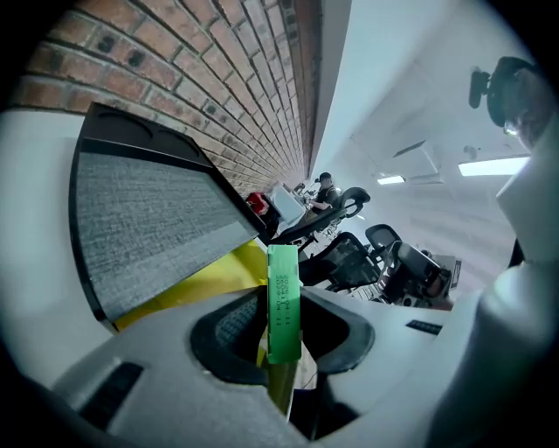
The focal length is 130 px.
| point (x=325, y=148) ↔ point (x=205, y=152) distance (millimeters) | 1703 |
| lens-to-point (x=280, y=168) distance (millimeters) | 1485 |
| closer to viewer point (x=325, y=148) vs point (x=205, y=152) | point (x=205, y=152) |
